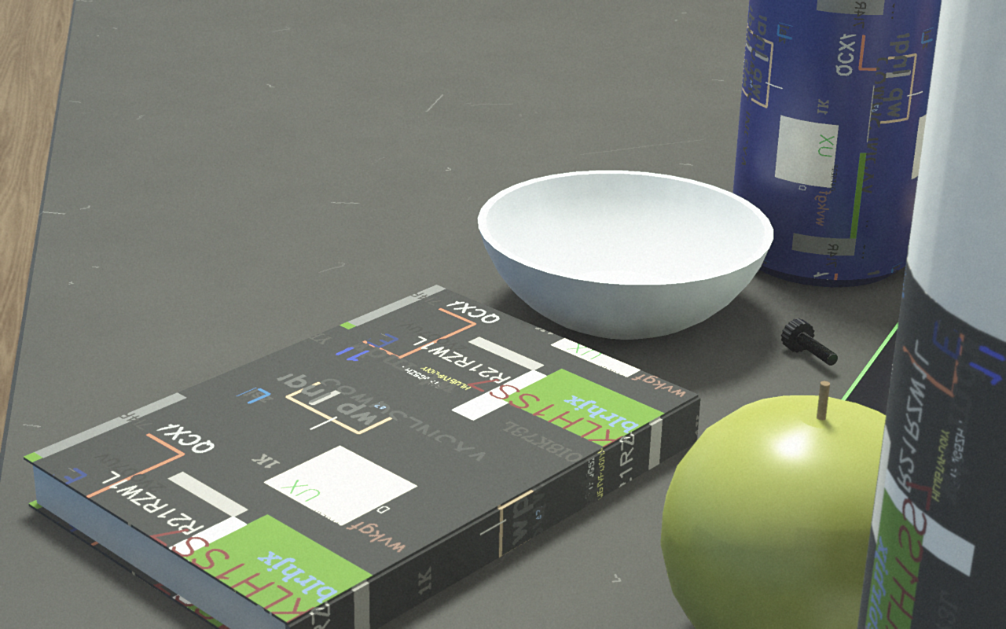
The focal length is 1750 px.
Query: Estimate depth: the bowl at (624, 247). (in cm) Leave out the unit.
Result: 70.9
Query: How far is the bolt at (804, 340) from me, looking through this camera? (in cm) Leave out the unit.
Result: 64.4
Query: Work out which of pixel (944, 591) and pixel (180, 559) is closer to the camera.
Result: pixel (944, 591)
